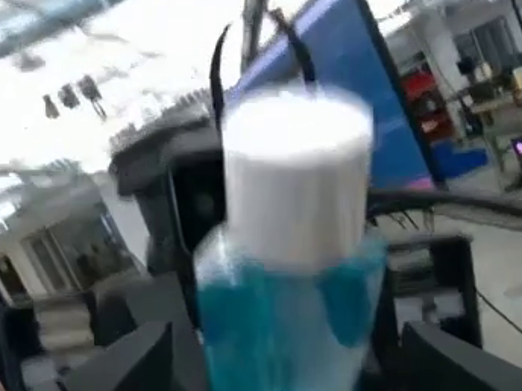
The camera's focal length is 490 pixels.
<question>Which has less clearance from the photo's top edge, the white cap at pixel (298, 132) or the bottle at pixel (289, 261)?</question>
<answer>The white cap.</answer>
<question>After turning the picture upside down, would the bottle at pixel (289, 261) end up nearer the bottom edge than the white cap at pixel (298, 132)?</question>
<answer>No.</answer>
